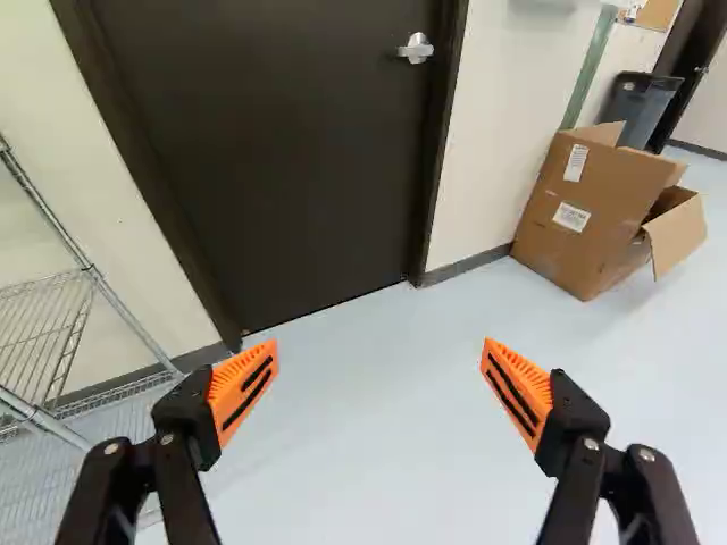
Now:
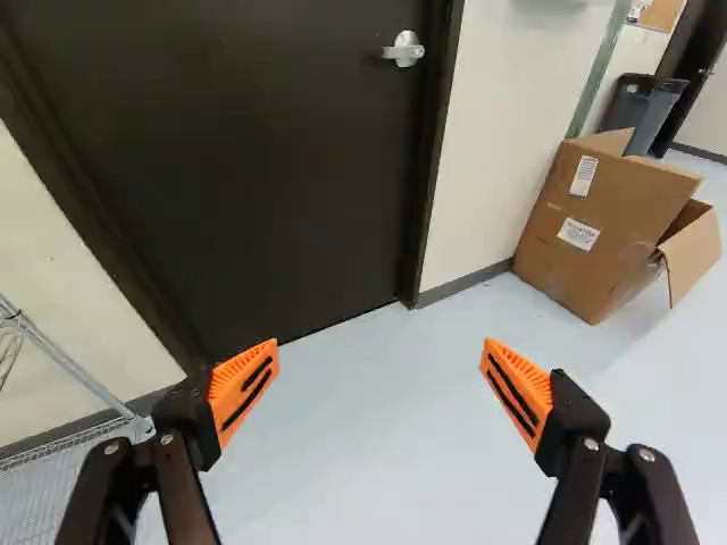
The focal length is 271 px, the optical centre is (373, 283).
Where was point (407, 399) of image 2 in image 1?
[415, 361]
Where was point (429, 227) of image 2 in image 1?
[435, 212]
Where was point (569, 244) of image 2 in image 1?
[563, 227]
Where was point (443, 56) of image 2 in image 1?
[449, 54]
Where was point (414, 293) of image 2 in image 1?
[419, 274]
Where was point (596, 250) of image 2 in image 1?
[587, 231]
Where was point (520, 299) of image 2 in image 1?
[519, 279]
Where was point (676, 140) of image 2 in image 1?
[676, 137]
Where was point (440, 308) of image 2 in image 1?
[443, 288]
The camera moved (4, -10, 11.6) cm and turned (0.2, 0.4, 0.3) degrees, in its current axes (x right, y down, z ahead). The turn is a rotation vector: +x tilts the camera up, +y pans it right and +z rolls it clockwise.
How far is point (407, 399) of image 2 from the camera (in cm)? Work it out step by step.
Match in image 1: (415, 361)
Lens distortion: small
Without the rotation = (415, 361) rotated by (-0.2, -0.4, -0.3) degrees = (414, 362)
Shift in y = 362 - 399 = -37 px
Pixels from centre = 362 - 283 = 79 px
Depth = (focal length * move down - pixels from centre * move ahead) / shift = (271 * (-10) - 79 * 11.6) / (-37) = (-2710 - 916.4) / (-37) = -3626.4 / (-37) = 98.0 cm
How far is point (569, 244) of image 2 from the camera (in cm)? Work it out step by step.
Match in image 1: (563, 227)
Lens distortion: small
Without the rotation = (563, 227) rotated by (-0.2, -0.4, -0.3) degrees = (560, 227)
Shift in y = 227 - 244 = -17 px
Pixels from centre = 227 - 283 = -56 px
Depth = (focal length * move down - pixels from centre * move ahead) / shift = (271 * (-10) - (-56) * 11.6) / (-17) = (-2710 - (-649.6)) / (-17) = -2060.4 / (-17) = 121.2 cm
